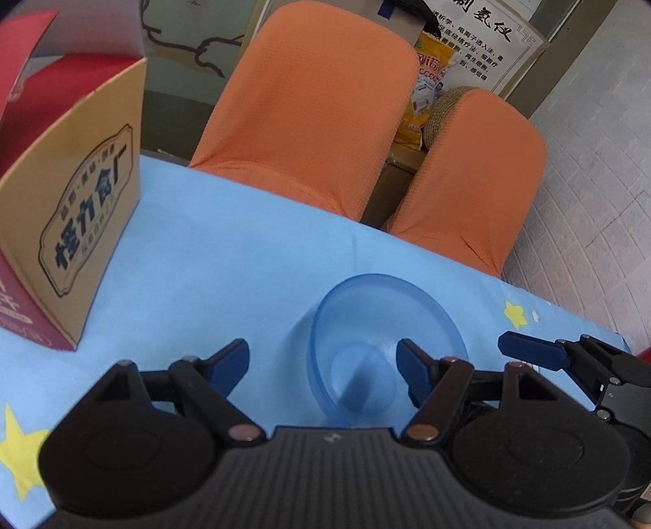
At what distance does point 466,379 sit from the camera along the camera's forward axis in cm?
8.6

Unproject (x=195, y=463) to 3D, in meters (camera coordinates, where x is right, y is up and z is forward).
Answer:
(-0.027, -0.037, 0.046)

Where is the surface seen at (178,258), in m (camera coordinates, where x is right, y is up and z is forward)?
(-0.101, 0.008, 0.176)

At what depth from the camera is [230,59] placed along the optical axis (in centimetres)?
89.0

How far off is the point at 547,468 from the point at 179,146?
148.1 centimetres

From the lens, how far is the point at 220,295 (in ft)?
0.573

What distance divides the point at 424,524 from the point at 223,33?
1263 millimetres

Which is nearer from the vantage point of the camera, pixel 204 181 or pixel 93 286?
pixel 93 286

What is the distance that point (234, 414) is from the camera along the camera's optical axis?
6.6 cm

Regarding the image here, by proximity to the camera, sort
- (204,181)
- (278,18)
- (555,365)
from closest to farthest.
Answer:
(555,365) < (204,181) < (278,18)

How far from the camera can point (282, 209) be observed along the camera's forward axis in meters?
0.238

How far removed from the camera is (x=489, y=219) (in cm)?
74.9

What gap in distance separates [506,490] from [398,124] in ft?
2.084

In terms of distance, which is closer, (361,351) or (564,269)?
(361,351)

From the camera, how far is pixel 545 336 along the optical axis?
0.303 m

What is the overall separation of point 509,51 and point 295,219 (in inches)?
44.57

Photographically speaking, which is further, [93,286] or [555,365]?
[555,365]

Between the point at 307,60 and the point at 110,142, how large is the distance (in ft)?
1.722

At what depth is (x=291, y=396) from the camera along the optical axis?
0.158m

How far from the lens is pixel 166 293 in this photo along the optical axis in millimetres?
160

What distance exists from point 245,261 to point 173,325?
0.066 m

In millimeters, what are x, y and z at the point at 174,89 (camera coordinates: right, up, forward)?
(-663, 743, 952)

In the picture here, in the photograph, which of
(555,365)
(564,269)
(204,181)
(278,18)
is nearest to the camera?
(555,365)
